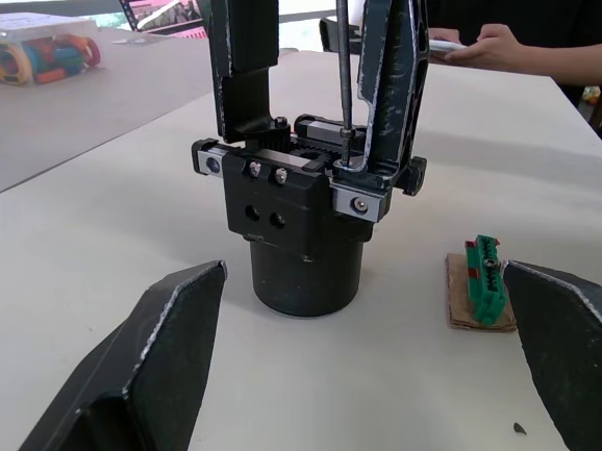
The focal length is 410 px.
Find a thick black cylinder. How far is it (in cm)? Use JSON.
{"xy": [297, 286], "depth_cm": 16.0}
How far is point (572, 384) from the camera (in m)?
0.073
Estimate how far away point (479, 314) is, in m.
0.167
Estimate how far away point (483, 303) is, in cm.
16.5
